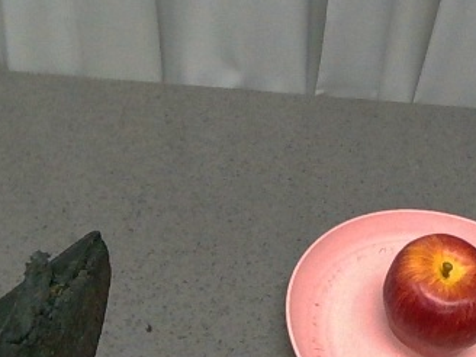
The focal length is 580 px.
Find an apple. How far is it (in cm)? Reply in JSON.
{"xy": [440, 285], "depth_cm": 38.6}
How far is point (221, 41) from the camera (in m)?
0.728
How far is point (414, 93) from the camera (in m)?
0.748
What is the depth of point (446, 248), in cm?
40.5
